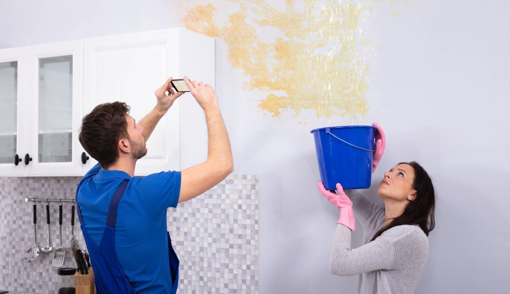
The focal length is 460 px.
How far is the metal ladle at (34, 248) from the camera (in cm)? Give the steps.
Edge pixels: (36, 204), (28, 262)
Real span parallel to the image plane ~ 35.2 cm
Span in pixels = sqrt((36 - 28)**2 + (262 - 204)**2) = 59 px
Distance = focal length * real span / span in pixels = 460 * 35.2 / 59 = 274.4 cm
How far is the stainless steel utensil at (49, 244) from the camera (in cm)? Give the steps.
Edge pixels: (49, 202), (43, 253)
Real span parallel to the image plane ~ 30.3 cm
Span in pixels = sqrt((49 - 43)**2 + (253 - 202)**2) = 51 px
Distance = focal length * real span / span in pixels = 460 * 30.3 / 51 = 273.3 cm
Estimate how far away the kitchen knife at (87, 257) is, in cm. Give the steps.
Edge pixels: (85, 249), (89, 267)
Real span parallel to the image plane ~ 10.2 cm
Span in pixels = sqrt((89 - 85)**2 + (267 - 249)**2) = 18 px
Distance = focal length * real span / span in pixels = 460 * 10.2 / 18 = 260.7 cm
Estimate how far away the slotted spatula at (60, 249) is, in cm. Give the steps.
Edge pixels: (62, 204), (55, 267)
Real span parallel to the image plane ~ 36.7 cm
Span in pixels = sqrt((62 - 55)**2 + (267 - 204)**2) = 63 px
Distance = focal length * real span / span in pixels = 460 * 36.7 / 63 = 268.0 cm
